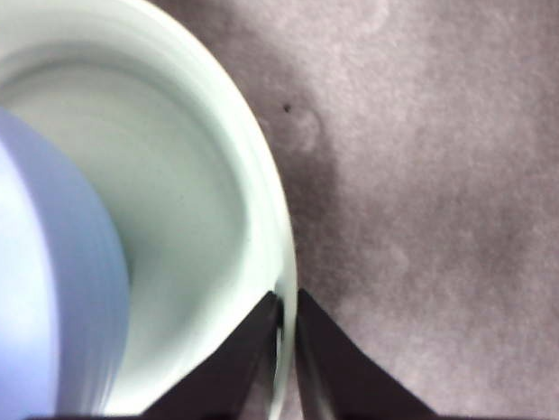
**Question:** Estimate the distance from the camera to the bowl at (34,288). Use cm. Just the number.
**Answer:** 12.4

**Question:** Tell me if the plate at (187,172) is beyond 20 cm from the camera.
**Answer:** No.

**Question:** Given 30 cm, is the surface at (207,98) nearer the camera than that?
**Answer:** Yes.

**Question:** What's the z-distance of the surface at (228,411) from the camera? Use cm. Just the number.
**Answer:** 6.7

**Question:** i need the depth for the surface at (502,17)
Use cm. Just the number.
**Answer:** 12.2

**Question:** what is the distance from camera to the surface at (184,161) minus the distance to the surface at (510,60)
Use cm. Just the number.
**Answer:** 2.4

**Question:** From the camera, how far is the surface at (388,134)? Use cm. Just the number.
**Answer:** 13.1

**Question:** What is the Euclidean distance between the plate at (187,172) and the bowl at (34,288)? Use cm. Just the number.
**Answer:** 5.9

